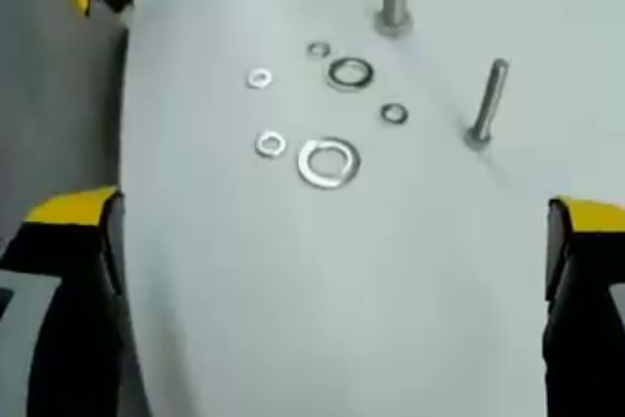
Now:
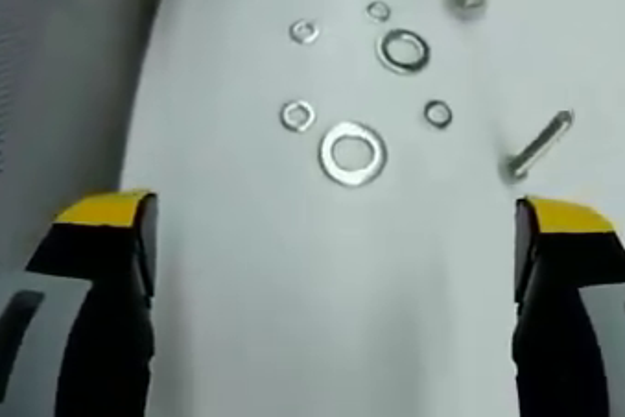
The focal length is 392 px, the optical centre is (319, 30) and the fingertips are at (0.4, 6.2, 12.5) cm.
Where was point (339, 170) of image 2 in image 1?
[319, 178]
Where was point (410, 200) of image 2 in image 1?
[391, 188]
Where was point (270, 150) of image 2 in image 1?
[252, 177]
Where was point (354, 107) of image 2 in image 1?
[319, 126]
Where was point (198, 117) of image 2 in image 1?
[179, 165]
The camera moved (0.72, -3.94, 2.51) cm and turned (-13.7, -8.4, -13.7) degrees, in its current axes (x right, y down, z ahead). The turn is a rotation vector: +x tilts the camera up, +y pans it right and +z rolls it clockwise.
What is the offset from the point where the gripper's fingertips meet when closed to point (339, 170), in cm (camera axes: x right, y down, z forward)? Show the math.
In image 1: (319, 178)
Lens distortion: small
Corrected for the turn = (319, 178) rotated by (13.7, 8.4, 13.7) degrees = (352, 82)
Shift in y = 82 − 170 = -88 px
Pixels from centre = 82 − 30 = 52 px
Depth = (focal length × move down − pixels from centre × move ahead) ÷ shift = (392 × (-3.94) − 52 × 2.51) ÷ (-88) = (-1544.48 − 130.52) ÷ (-88) = -1675 ÷ (-88) = 19.0 cm
Right of the camera ≈ 1.0 cm
Down from the camera ≈ 7.1 cm
From the fingertips = (right, down, depth) − fingertips = (1.0, 7.1, 19.0) − (0.4, 6.2, 12.5) = (0.6, 0.9, 6.5) cm
Between the fingers? no
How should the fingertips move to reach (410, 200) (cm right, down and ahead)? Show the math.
In image 1: (391, 188)
Lens distortion: noticeable, but triangulation still works here
Corrected for the turn = (391, 188) rotated by (13.7, 8.4, 13.7) degrees = (417, 109)
Shift in y = 109 − 200 = -91 px
Pixels from centre = 109 − 30 = 79 px
Depth = (focal length × move down − pixels from centre × move ahead) ÷ shift = (392 × (-3.94) − 79 × 2.51) ÷ (-91) = (-1544.48 − 198.29) ÷ (-91) = -1742.77 ÷ (-91) = 19.2 cm
Right of the camera ≈ 4.8 cm
Down from the camera ≈ 9.0 cm
From the fingertips = (right, down, depth) − fingertips = (4.8, 9.0, 19.2) − (0.4, 6.2, 12.5) = (4.4, 2.8, 6.7) cm
Between the fingers? no
